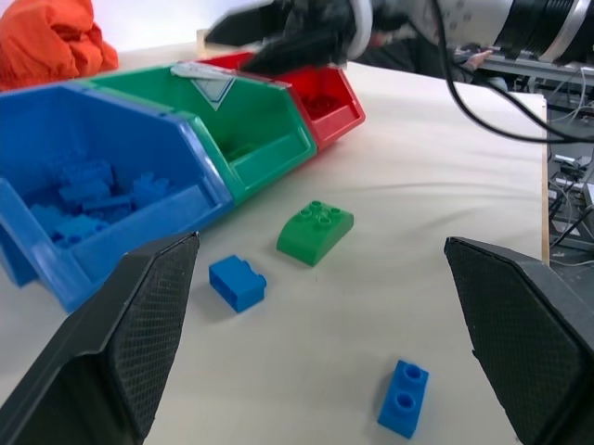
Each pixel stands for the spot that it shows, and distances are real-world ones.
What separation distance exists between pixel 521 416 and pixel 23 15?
0.635 metres

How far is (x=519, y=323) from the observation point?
0.230 feet

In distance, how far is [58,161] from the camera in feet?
0.951

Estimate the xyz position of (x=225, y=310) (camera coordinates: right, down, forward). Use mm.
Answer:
(-41, 50, 212)

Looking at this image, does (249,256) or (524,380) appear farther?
(249,256)

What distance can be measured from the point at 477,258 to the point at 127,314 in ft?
0.250

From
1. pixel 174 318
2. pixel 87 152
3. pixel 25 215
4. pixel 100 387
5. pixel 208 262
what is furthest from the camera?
pixel 87 152

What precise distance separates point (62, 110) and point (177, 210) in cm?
14.8

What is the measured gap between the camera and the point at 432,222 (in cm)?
29.7

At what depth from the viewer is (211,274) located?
8.70 inches

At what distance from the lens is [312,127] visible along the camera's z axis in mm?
343

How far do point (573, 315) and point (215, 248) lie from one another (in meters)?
0.221

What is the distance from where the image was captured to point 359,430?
0.157 m

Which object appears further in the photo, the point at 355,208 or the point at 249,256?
the point at 355,208

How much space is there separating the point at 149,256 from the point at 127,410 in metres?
0.029

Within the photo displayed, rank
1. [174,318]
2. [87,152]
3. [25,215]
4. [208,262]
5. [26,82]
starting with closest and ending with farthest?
[174,318]
[25,215]
[208,262]
[87,152]
[26,82]

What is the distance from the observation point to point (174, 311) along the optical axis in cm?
8.2

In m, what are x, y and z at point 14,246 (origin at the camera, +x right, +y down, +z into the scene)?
(-0.150, 0.012, 0.191)

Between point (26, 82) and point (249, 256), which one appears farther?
point (26, 82)

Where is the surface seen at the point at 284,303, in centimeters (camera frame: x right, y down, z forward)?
(-0.7, 4.8, 21.7)

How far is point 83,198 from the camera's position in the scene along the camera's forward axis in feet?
0.907

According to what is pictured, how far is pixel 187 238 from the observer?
0.093 m

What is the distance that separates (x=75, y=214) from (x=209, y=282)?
0.419 ft
